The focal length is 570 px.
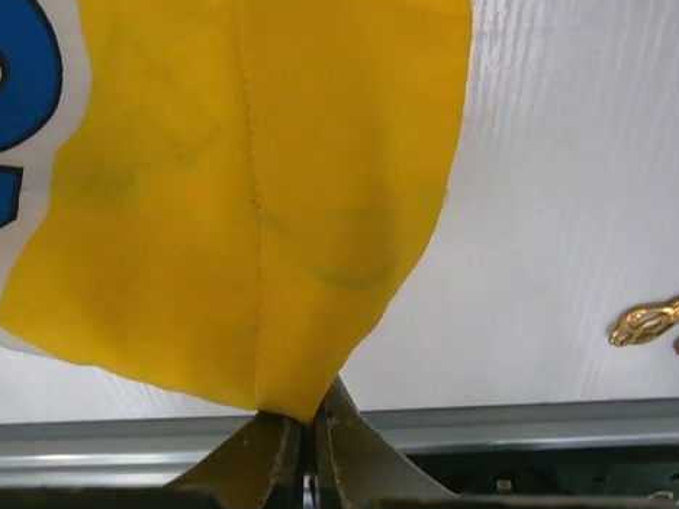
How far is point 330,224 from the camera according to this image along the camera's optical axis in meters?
0.15

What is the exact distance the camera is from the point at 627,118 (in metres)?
0.17

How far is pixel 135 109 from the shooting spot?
6.35 inches

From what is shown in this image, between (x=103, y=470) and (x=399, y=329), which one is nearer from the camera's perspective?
(x=399, y=329)

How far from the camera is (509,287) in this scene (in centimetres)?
21.2

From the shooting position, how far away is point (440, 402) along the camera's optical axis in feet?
0.85

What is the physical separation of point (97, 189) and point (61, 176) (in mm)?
12

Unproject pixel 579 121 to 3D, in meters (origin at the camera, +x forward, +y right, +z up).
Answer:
(0.169, 0.069, 0.038)

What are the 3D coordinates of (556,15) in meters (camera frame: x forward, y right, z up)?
(0.149, 0.055, 0.061)

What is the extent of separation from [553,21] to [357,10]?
52 mm

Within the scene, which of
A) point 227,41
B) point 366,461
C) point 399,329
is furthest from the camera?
point 399,329

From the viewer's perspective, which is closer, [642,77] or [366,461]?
[366,461]

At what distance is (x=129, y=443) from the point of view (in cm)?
28.5

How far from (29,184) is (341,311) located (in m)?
0.11

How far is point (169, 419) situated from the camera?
27.0 centimetres

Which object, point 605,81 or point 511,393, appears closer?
point 605,81

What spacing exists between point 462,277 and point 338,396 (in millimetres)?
104

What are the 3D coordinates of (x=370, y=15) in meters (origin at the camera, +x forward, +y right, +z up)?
(0.138, 0.007, 0.056)

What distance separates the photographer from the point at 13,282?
19.6cm

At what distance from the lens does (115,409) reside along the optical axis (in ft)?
0.86

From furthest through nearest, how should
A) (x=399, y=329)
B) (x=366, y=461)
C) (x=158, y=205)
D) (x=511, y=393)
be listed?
(x=511, y=393)
(x=399, y=329)
(x=158, y=205)
(x=366, y=461)

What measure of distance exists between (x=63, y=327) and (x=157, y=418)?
86 mm

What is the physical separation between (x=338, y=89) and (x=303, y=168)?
2.1 cm
